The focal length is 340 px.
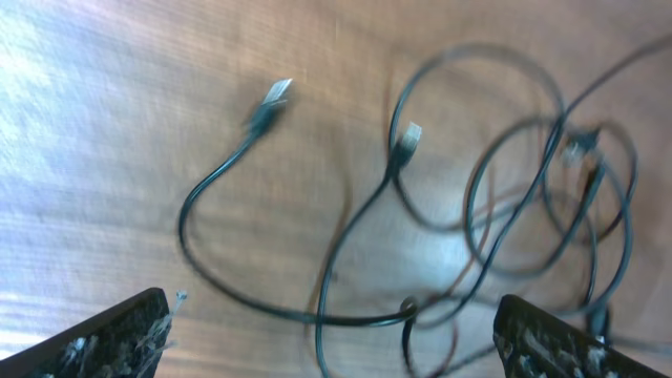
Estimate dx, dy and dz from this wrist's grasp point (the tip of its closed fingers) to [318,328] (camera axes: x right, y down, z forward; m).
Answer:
(-0.009, 0.046, 0.100)

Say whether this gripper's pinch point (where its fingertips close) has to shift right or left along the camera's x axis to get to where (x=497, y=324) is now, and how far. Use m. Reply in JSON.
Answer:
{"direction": "right", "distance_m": 0.047}

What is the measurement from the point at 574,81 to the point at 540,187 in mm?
90

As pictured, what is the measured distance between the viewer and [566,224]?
0.270m

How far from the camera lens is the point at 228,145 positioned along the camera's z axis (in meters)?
0.172

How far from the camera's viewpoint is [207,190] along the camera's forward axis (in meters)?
0.170

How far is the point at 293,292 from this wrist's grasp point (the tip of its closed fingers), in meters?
0.099

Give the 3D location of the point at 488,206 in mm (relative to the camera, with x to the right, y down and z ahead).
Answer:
(107, 12, 238)

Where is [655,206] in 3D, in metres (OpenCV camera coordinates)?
(0.297, 0.015, 0.314)

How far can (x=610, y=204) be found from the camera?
11.39 inches

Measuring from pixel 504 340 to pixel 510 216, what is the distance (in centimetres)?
17.7

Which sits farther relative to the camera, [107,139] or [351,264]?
[351,264]

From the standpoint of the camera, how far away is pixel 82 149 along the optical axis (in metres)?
0.150

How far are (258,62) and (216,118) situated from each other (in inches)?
1.44

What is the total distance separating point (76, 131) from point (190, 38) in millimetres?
67

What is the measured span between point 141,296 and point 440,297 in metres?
0.190

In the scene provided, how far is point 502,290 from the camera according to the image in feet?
0.811

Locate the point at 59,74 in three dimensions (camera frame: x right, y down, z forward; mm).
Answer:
(-119, -50, 145)

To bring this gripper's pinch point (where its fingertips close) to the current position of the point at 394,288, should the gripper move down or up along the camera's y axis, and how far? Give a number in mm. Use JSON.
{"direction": "down", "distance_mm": 28}

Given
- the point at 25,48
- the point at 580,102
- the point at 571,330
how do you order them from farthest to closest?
the point at 580,102 → the point at 25,48 → the point at 571,330

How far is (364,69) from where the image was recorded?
19.8 centimetres

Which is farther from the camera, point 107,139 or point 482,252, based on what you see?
point 482,252

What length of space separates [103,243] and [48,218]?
0.076 feet

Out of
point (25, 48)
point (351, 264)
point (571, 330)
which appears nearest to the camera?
point (571, 330)

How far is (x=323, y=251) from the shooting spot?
194 mm

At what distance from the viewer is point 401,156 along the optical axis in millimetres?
210

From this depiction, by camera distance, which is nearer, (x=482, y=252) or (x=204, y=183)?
(x=204, y=183)
